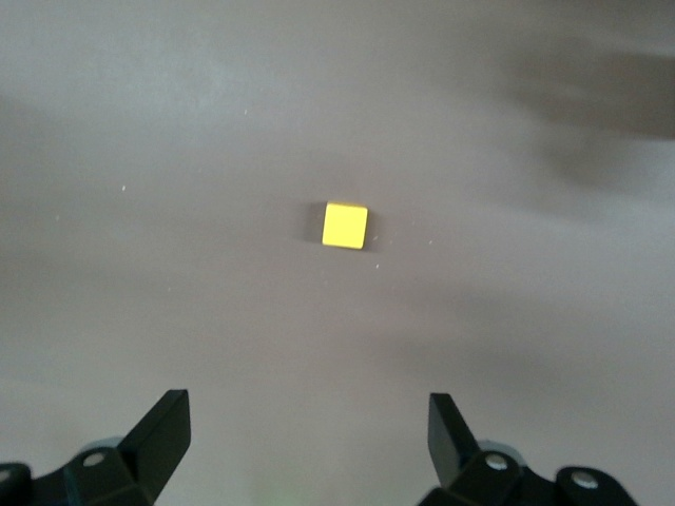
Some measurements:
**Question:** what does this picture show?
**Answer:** a small yellow block sits alone on a plain grey surface, with two black gripper fingers at the bottom of the view.

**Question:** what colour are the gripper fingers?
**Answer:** black

**Question:** Checking: how far is pixel [85, 395] from my camera right now?
**Answer:** Pixel [85, 395] sits about 61 cm away.

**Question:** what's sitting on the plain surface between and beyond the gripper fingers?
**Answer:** a small yellow block

